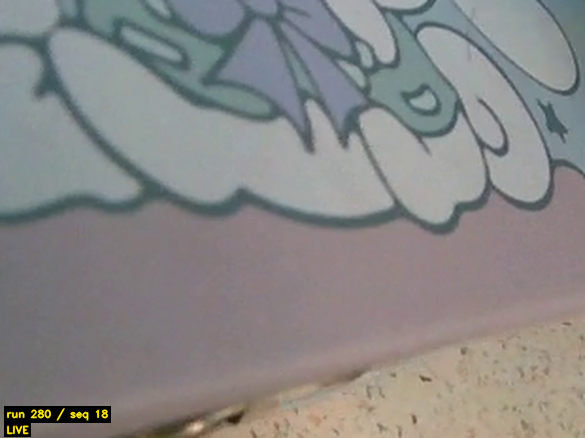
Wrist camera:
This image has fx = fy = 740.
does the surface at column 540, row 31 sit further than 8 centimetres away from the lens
yes
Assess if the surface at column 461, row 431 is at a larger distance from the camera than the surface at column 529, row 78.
yes
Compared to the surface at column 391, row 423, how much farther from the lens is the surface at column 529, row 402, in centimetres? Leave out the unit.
4.2
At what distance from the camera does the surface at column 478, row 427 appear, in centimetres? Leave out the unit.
18.1
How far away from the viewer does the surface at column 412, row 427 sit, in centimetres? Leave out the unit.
16.4
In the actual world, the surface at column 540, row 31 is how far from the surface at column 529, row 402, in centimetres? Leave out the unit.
13.4
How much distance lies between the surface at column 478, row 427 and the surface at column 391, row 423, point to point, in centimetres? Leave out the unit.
3.3
